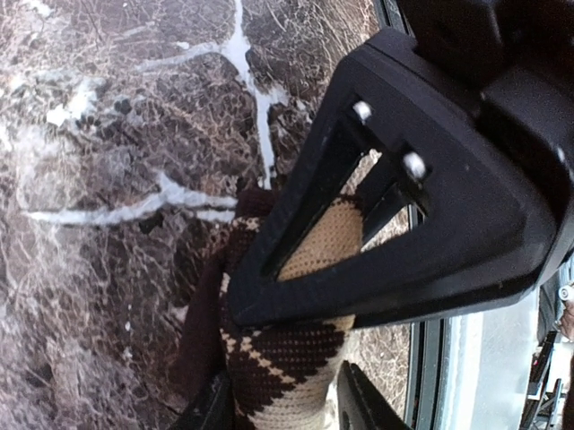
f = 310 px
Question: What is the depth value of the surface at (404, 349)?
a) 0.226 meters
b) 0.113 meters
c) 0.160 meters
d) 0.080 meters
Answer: c) 0.160 meters

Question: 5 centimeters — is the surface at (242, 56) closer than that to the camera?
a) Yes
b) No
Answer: b) No

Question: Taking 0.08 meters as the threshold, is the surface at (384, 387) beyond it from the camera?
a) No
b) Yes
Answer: b) Yes

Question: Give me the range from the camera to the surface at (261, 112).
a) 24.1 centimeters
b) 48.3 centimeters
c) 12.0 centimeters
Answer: c) 12.0 centimeters

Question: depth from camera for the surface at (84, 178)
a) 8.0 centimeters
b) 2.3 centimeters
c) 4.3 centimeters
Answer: a) 8.0 centimeters

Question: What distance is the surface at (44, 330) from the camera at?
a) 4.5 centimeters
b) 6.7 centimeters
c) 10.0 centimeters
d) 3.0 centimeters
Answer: b) 6.7 centimeters

